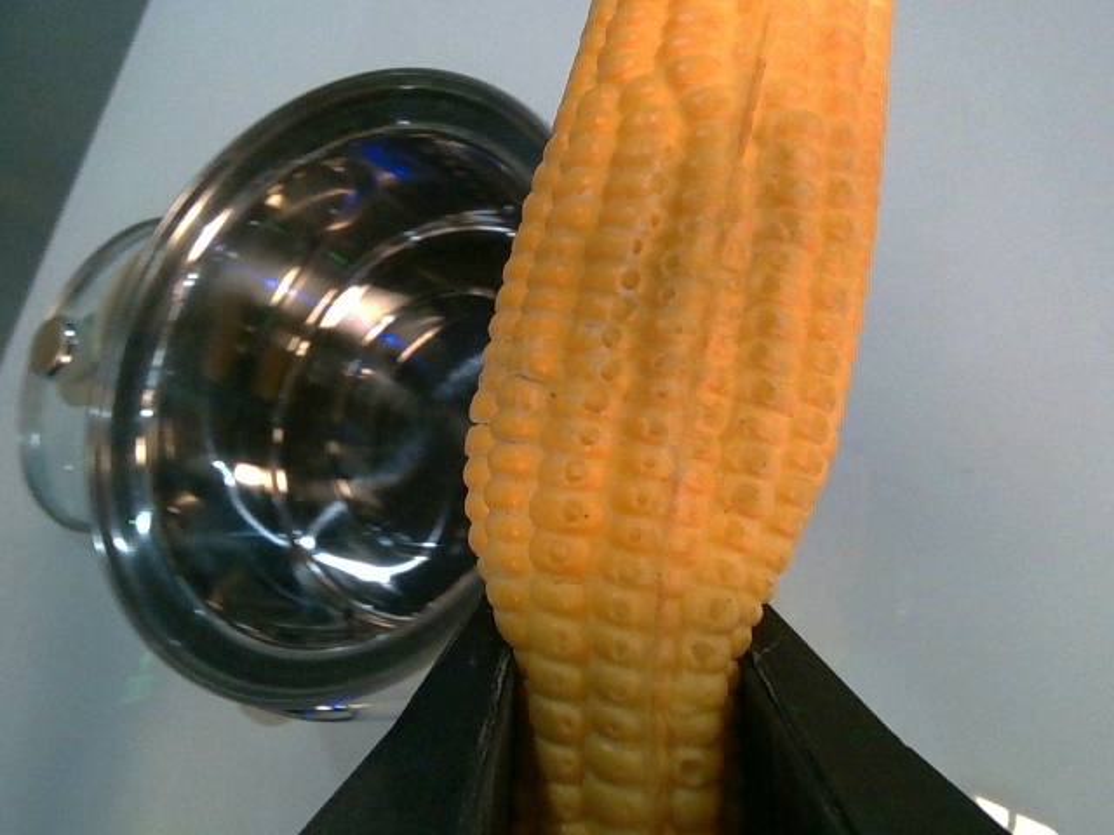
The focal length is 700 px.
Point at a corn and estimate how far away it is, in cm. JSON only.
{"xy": [658, 400], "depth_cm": 7.5}
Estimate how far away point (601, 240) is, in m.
0.081
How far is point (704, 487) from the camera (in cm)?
7.4
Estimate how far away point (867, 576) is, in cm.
27.9
